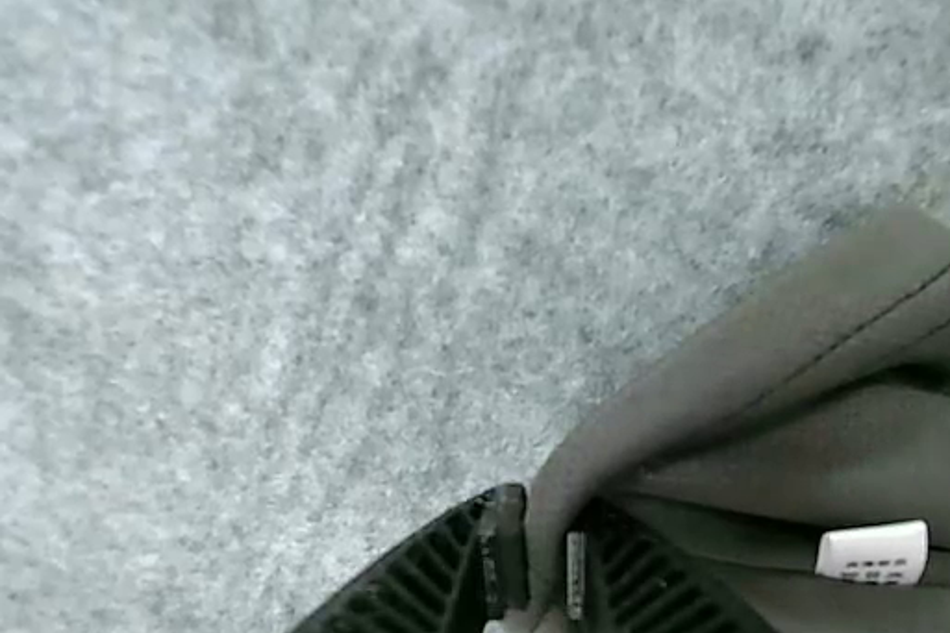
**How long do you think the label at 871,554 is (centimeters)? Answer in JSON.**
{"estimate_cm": 1.8}

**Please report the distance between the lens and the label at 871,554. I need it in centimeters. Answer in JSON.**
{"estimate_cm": 14.2}

